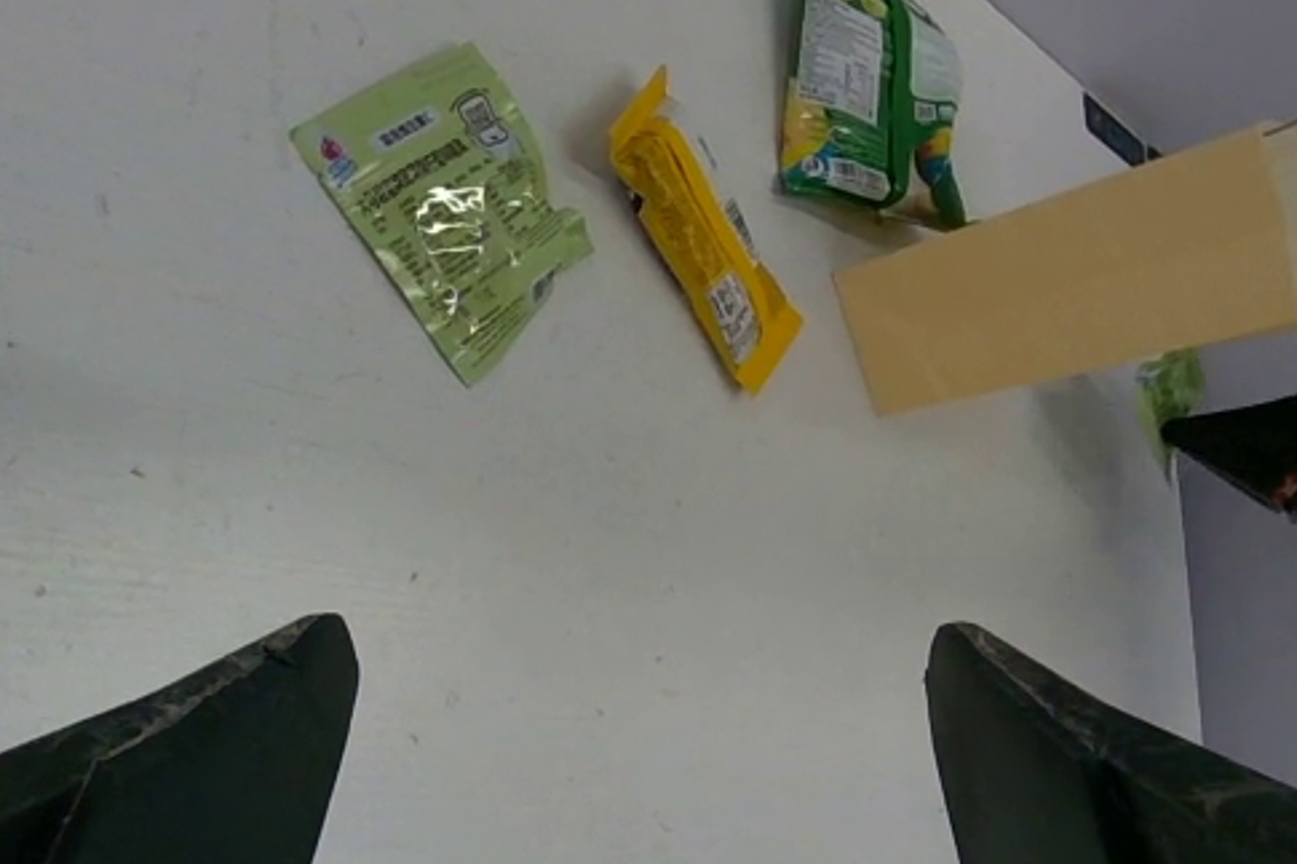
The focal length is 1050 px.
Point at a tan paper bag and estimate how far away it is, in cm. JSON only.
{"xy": [1231, 239], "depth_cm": 42.2}
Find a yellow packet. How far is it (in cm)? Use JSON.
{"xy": [701, 234], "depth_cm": 45.6}
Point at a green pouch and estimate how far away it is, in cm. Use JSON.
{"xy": [873, 86], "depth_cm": 55.3}
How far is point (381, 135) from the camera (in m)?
0.378
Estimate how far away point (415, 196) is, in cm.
38.0
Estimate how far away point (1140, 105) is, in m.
0.850
